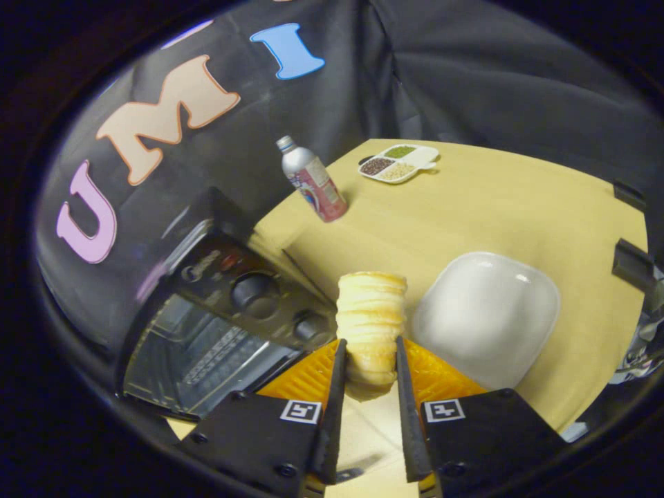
Please report the distance between the lens and the empty plate near (486, 315). I need it in cm.
17.1
In three-dimensional space, how far apart are the pastry near (369, 325) and the empty plate near (486, 315)? I need it in cm.
13.5
Of the pastry near (369, 325) and the spot at pixel (203, 145), which has the smaller depth?
pastry near (369, 325)
Along the viewing direction, how far away is the tabletop near (480, 208)? I need it in cm.
26.5
Which is at less depth: the spot at pixel (443, 96) or the spot at pixel (192, 252)?
spot at pixel (192, 252)
